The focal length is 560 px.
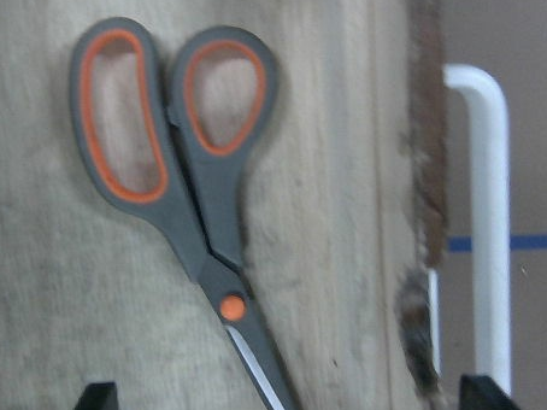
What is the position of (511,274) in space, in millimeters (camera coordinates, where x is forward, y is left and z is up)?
(365, -151, -44)

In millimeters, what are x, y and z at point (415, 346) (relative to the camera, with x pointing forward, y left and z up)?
(186, -46, -46)

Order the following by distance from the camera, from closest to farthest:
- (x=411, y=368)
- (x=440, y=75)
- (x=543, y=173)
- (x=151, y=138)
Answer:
1. (x=440, y=75)
2. (x=411, y=368)
3. (x=151, y=138)
4. (x=543, y=173)

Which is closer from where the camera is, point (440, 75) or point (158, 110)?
point (440, 75)

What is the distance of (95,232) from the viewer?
21.6 cm

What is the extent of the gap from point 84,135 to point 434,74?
0.126 metres

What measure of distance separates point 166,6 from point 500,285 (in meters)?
0.159

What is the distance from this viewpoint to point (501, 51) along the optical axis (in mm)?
341

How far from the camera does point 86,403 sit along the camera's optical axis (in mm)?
131

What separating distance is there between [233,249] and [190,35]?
8.4 cm

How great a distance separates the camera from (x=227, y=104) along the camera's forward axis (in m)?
0.216

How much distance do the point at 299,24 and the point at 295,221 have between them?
77mm

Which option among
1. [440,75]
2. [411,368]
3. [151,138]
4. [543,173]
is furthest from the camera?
[543,173]

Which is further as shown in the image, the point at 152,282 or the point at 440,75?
the point at 152,282

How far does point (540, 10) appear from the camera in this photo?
337mm

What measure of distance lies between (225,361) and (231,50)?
0.412 ft

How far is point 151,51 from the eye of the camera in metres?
0.204

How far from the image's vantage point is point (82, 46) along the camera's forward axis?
200mm

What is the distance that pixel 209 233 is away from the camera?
219mm

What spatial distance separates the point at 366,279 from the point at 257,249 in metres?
0.048

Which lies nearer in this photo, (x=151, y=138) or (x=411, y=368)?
(x=411, y=368)

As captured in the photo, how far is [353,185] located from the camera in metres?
0.202

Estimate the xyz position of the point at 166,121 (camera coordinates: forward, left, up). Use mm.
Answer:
(210, 41, 32)
